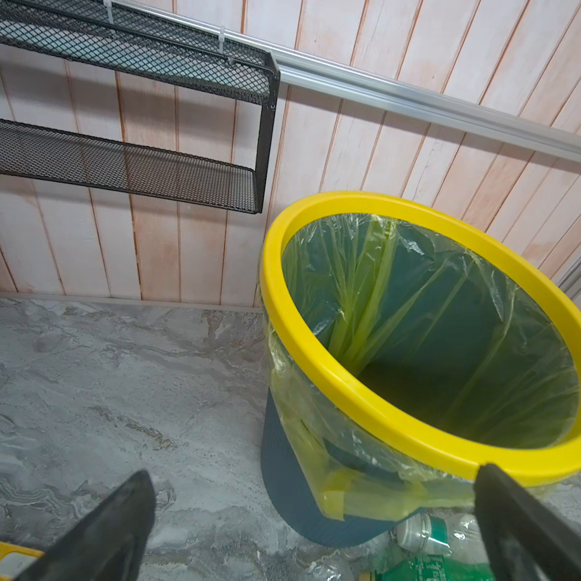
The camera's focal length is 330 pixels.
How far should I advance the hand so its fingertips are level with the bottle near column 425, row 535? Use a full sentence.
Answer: Along the gripper's pointing direction, the bottle near column 425, row 535 lies ahead of the fingertips by 15.8cm.
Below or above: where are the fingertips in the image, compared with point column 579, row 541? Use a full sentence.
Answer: In the image, the fingertips are above point column 579, row 541.
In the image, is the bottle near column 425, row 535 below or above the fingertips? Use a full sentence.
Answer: In the image, the bottle near column 425, row 535 is below the fingertips.
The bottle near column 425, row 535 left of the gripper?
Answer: No
